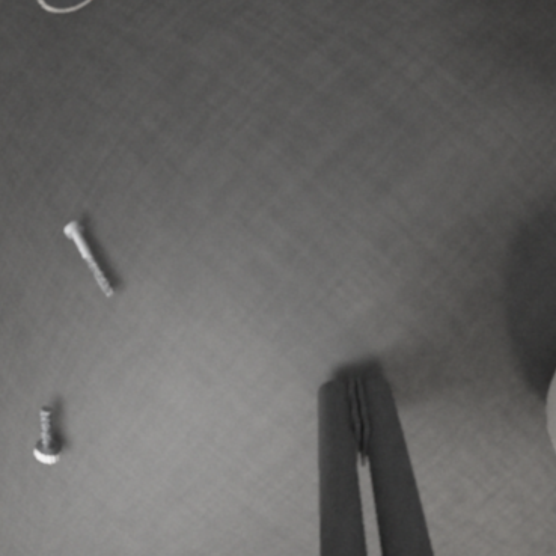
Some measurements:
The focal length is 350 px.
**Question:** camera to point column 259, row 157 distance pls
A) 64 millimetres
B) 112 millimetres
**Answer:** B) 112 millimetres

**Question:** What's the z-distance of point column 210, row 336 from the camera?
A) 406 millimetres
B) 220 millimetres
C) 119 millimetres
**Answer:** C) 119 millimetres

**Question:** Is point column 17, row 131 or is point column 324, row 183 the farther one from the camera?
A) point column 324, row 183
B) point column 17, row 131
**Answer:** B) point column 17, row 131

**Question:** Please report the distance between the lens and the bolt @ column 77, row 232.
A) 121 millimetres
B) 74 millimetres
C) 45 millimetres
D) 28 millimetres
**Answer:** A) 121 millimetres

